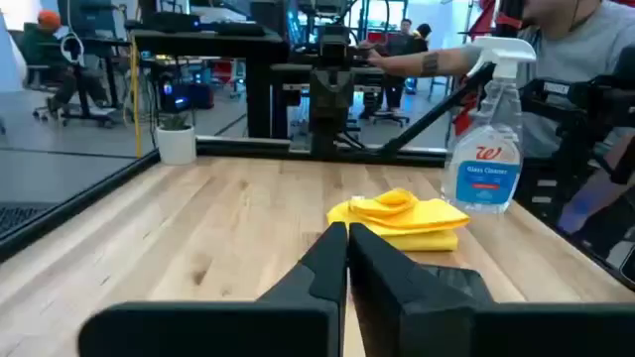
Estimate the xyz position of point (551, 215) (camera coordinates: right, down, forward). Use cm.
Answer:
(57.2, 8.3, 78.8)

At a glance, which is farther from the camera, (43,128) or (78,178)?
(43,128)

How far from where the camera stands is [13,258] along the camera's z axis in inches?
14.52

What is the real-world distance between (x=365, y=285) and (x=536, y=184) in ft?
2.78

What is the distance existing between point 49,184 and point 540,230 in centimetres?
278.4

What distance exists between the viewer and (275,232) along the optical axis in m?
0.46

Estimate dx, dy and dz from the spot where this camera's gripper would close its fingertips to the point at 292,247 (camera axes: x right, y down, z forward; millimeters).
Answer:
(-48, 68, 318)

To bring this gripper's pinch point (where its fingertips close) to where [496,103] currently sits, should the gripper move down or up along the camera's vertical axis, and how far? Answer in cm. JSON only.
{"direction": "up", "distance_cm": 14.2}

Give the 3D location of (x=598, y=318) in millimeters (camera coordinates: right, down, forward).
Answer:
(31, 15, 35)

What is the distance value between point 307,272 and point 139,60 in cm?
122.5

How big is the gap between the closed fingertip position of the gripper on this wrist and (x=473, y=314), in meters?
0.07

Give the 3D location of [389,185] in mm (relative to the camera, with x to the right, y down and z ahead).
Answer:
(138, 8, 642)

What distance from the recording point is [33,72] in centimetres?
349.6

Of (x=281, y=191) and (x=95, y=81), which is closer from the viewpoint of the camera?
(x=281, y=191)

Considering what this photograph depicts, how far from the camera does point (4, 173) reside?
7.609ft

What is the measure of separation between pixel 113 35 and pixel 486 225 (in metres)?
4.32

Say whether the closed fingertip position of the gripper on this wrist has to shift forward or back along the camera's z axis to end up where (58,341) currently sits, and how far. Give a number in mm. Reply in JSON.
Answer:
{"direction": "forward", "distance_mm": 162}

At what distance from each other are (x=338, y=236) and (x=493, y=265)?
40.7 centimetres

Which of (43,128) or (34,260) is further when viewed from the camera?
(43,128)

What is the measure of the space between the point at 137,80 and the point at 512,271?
1.18 metres

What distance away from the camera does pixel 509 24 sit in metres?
0.62

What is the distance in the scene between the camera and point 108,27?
350.3 cm

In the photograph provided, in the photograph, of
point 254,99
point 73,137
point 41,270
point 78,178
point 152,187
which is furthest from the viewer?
point 73,137

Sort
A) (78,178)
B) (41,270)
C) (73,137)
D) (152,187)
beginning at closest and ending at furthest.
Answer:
(41,270)
(152,187)
(78,178)
(73,137)

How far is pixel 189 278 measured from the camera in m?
0.36

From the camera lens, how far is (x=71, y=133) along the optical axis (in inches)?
131.59

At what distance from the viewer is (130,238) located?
0.42 metres
